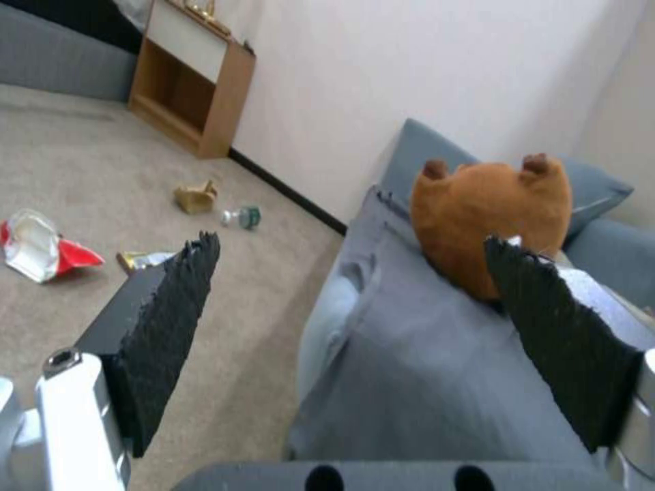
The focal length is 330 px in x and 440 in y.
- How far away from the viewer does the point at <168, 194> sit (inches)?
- 44.2 inches.
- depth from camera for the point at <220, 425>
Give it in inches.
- I'd estimate 22.1 inches.
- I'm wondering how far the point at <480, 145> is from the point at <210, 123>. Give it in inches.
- Around 52.8 inches.
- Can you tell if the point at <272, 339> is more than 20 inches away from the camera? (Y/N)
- Y.
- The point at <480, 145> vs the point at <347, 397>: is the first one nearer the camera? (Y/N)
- N.
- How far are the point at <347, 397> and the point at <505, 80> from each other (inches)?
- I get 67.6 inches.
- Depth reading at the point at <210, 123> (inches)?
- Estimated at 62.1 inches.
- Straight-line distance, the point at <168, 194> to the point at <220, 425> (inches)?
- roughly 29.9 inches
